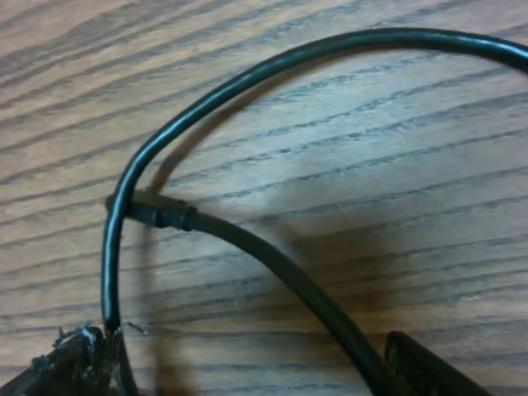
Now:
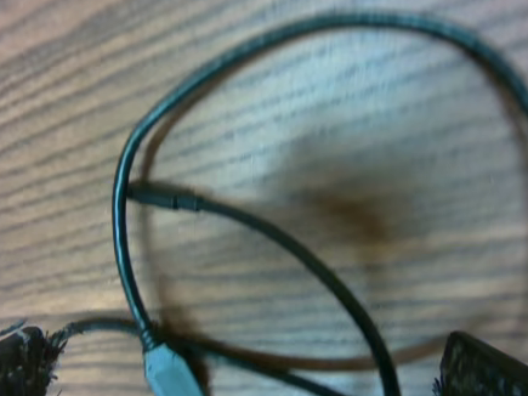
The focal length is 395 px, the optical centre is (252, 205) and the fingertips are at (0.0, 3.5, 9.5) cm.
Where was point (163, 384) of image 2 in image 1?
out of view
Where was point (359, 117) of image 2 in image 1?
[381, 155]
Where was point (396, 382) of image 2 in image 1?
out of view
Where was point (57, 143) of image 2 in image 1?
[27, 161]
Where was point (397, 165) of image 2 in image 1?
[421, 214]
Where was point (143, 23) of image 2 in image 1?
[140, 35]
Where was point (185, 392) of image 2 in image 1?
out of view
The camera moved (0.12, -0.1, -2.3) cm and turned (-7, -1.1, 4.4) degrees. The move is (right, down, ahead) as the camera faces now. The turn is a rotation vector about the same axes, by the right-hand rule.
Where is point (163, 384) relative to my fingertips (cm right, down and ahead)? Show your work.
Same point in image 1: out of view, so can't triangulate
Depth ≈ 14.3 cm
Right of the camera = (x - centre x) * depth / focal length = (163 - 252) * 14.3 / 395 = -3.2 cm
Down from the camera = (y - centre y) * depth / focal length = (384 - 205) * 14.3 / 395 = 6.5 cm
Offset = (right, down, depth) - fingertips = (-3.2, 6.5, 14.3) - (0.0, 3.5, 9.5) = (-3.2, 3.0, 4.8) cm
Would the fingertips close on that exact spot? no
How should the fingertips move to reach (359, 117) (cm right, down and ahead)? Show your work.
Same point in image 1: (381, 155)
Lens distortion: small
Corrected for the turn = (381, 155) rotated by (7, 1.1, -4.4) degrees = (387, 94)
Shift in x = 387 - 359 = 28 px
Pixels from centre = 387 - 252 = 135 px
Depth = (focal length * move right - pixels from centre * move ahead) / shift = (395 * 0.12 - 135 * (-2.3)) / 28 = (47.4 - (-310.5)) / 28 = 357.9 / 28 = 12.8 cm
Right of the camera = (x - centre x) * depth / focal length = (359 - 252) * 12.8 / 395 = 3.5 cm
Down from the camera = (y - centre y) * depth / focal length = (117 - 205) * 12.8 / 395 = -2.9 cm
Offset = (right, down, depth) - fingertips = (3.5, -2.9, 12.8) - (0.0, 3.5, 9.5) = (3.5, -6.4, 3.3) cm
Would the fingertips close on that exact spot? no
